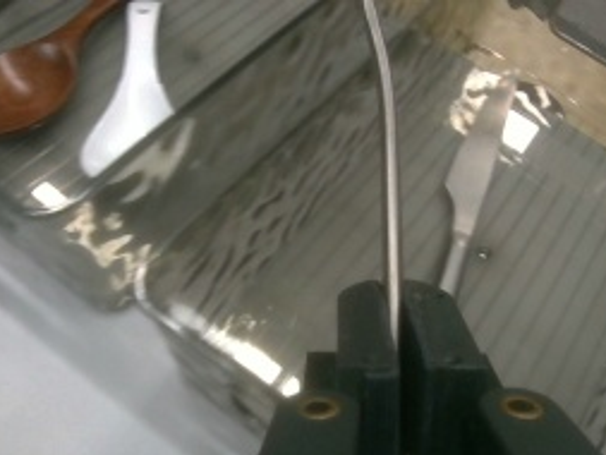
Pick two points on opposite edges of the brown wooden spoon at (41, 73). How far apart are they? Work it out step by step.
Real size: about 3.3 cm
Endpoints: (24, 43), (61, 107)
Size in pixels = sqrt((61 - 24)^2 + (107 - 43)^2) = 74 px
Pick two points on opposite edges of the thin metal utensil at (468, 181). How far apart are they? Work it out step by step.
Real size: about 1.9 cm
Endpoints: (449, 176), (486, 187)
Size in pixels = sqrt((486 - 449)^2 + (187 - 176)^2) = 39 px
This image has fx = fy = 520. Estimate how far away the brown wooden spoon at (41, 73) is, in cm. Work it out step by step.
Depth = focal length * real size / size in pixels = 520 * 3.3 / 74 = 23.2 cm
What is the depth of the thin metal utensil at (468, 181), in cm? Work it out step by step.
Depth = focal length * real size / size in pixels = 520 * 1.9 / 39 = 25.3 cm
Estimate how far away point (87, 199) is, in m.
0.147
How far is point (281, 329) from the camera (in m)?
0.216
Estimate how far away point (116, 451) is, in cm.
18.9
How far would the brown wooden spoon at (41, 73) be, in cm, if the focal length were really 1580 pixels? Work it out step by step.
Depth = focal length * real size / size in pixels = 1580 * 3.3 / 74 = 70.5 cm
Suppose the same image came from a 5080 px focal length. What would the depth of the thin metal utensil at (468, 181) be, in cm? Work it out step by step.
Depth = focal length * real size / size in pixels = 5080 * 1.9 / 39 = 247.5 cm
